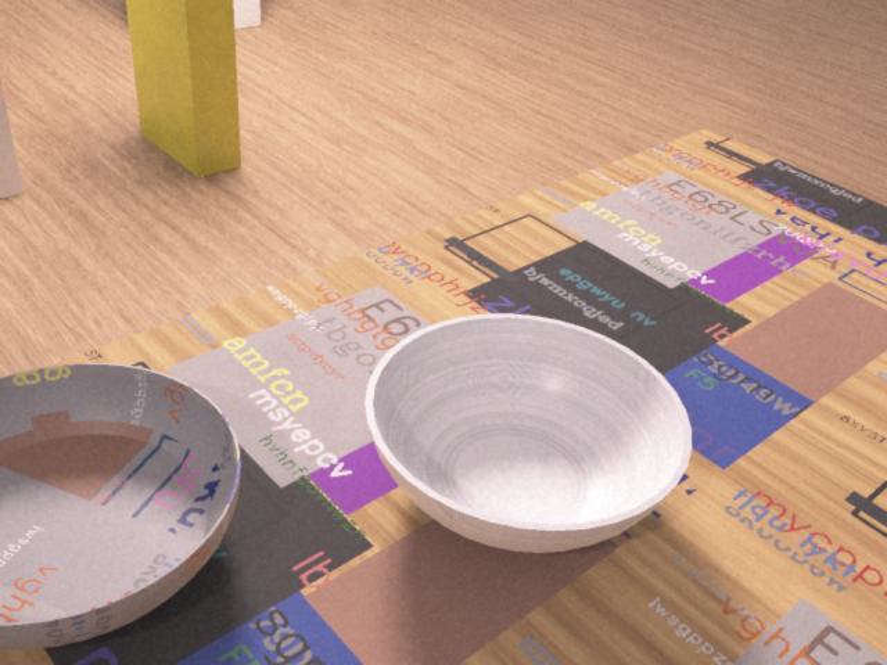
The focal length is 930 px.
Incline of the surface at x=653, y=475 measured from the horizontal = 58 deg
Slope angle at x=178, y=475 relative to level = 0 deg
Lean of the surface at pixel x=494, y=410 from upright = 54 deg
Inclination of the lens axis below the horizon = 36 deg
